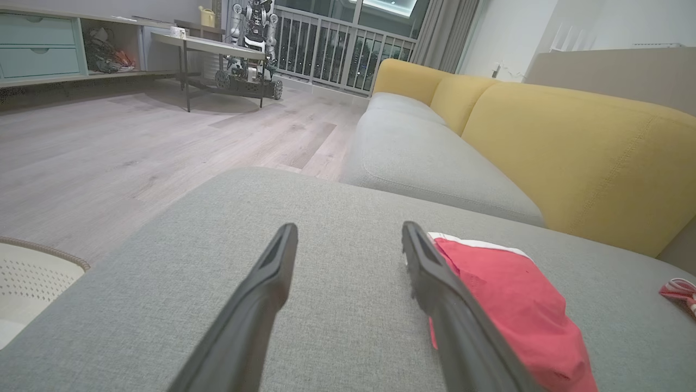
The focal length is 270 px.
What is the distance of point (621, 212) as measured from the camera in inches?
24.61

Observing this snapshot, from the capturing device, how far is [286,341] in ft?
0.722

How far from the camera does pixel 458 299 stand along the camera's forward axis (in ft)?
0.222

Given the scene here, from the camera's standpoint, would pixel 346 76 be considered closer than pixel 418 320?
No

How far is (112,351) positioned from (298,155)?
54.90 inches

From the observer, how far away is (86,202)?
0.863m

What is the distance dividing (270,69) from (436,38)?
6.361 feet

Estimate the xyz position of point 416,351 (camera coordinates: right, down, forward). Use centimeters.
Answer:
(6.4, 14.7, 23.3)

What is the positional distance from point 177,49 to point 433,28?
2.632 meters

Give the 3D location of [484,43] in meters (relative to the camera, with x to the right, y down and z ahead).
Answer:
(1.263, -1.310, 2.372)

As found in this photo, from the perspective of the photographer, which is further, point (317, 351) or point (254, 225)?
point (254, 225)

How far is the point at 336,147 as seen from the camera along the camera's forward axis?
1.830 m

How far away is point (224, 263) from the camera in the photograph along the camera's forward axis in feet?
0.917

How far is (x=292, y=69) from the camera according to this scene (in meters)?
3.554

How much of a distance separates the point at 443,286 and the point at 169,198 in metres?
1.134

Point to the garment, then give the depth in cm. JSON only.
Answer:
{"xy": [511, 305], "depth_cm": 23.9}

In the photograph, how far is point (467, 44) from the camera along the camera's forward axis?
2.841 meters

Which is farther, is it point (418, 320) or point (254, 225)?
point (254, 225)
